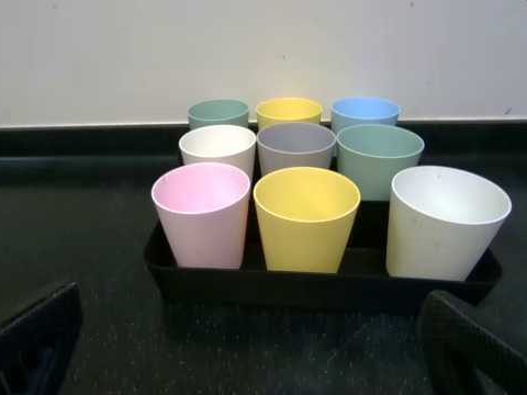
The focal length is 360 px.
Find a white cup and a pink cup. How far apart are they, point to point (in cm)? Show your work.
White cup: at (443, 221), depth: about 23.4 cm
Pink cup: at (203, 214), depth: about 24.9 cm
Offset in the image plane: about 15.9 cm
Depth offset = 24.9 - 23.4 = 1.5 cm
Distance = sqrt(offset in the image plane^2 + depth offset^2) = sqrt(15.9^2 + 1.5^2) = 16.0 cm
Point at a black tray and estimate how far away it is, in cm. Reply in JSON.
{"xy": [328, 288], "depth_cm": 26.3}
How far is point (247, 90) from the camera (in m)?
0.496
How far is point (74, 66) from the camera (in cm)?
51.4
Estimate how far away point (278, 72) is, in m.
0.478
